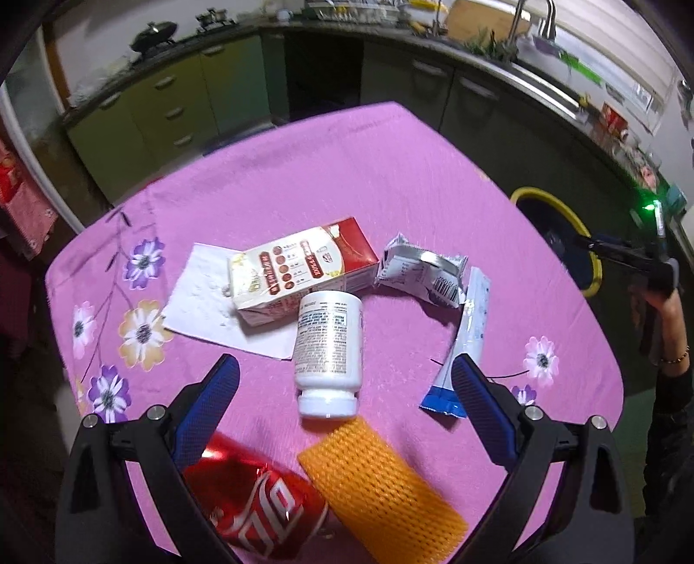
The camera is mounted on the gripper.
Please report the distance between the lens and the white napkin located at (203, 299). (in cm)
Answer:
22.1
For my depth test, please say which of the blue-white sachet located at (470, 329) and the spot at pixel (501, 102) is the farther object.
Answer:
spot at pixel (501, 102)
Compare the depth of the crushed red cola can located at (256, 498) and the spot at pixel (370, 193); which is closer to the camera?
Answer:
crushed red cola can located at (256, 498)
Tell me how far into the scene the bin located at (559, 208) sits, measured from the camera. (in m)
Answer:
0.402
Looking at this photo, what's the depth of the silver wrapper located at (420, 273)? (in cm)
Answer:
20.9
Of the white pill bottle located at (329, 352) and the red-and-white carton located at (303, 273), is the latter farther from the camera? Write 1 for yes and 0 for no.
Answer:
1
